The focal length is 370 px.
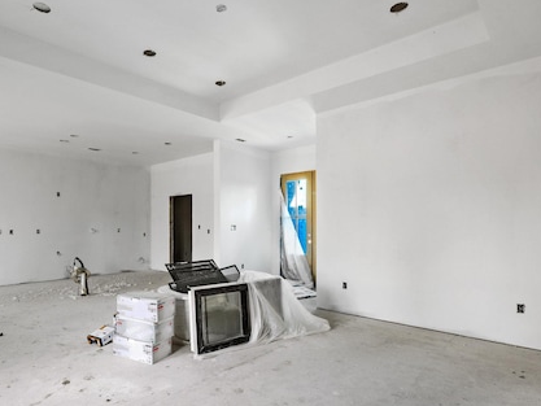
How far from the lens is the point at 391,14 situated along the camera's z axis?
3.66 m

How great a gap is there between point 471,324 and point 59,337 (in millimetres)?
4340

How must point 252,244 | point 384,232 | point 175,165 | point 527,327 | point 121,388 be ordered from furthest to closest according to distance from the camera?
point 175,165
point 252,244
point 384,232
point 527,327
point 121,388

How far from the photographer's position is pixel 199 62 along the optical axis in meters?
4.33

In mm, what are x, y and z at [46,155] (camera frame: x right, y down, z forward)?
(-4803, -1032, 7376)

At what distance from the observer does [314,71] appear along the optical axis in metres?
4.74

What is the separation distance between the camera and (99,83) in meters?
4.08

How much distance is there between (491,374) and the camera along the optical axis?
3.17 metres

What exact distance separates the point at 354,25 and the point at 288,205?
4405mm

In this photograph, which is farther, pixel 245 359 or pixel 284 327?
pixel 284 327

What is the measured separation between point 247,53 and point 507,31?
2328 mm

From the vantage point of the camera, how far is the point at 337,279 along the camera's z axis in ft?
16.9

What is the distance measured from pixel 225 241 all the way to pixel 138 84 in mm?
3151

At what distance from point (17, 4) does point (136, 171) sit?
6.38 m

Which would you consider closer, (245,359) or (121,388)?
(121,388)

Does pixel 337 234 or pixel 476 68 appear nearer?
pixel 476 68

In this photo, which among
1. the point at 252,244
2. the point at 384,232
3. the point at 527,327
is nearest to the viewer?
the point at 527,327

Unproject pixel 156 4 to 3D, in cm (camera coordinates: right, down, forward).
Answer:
(-99, -168, 316)

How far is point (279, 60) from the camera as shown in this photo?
14.5 feet

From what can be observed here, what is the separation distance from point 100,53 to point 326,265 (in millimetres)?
3836

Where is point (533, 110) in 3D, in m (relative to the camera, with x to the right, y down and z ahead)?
(2.47, -0.86, 4.05)

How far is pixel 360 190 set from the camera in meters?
5.06

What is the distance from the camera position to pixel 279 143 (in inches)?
286
